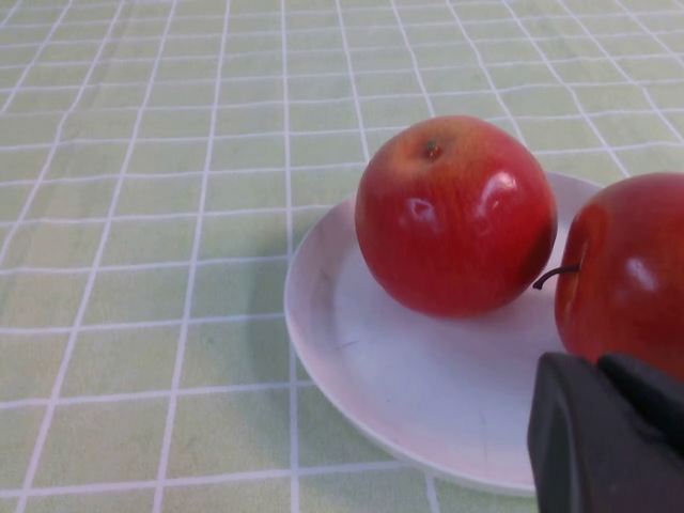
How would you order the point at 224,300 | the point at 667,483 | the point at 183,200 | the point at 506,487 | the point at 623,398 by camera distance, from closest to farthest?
the point at 667,483 < the point at 623,398 < the point at 506,487 < the point at 224,300 < the point at 183,200

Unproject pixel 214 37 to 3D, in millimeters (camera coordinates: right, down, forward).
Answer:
(-100, -184, 524)

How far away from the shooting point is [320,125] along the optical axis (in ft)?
1.368

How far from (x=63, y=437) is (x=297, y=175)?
0.628 ft

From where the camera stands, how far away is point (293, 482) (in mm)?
231

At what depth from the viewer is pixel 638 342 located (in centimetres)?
19.9

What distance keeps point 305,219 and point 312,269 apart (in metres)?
0.054

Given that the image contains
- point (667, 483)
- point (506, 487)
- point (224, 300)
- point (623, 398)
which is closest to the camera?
point (667, 483)

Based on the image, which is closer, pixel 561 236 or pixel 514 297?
pixel 514 297

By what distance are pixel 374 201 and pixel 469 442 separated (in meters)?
0.095

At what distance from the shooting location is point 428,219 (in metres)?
0.230

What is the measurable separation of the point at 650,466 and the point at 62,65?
1.691 feet

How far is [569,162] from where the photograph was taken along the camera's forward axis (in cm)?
37.5

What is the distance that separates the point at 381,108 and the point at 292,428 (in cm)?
25.3

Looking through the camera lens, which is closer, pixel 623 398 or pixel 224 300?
pixel 623 398

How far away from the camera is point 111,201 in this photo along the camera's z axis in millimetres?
361

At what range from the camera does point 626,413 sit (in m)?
0.089

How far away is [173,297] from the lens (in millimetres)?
303

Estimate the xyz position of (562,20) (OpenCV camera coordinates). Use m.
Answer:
(0.181, -0.197, 0.525)

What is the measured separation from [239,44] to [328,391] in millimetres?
362

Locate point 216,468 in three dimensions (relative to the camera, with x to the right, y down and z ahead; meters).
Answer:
(-0.044, 0.074, 0.236)

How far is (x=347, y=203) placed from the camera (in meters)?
0.322
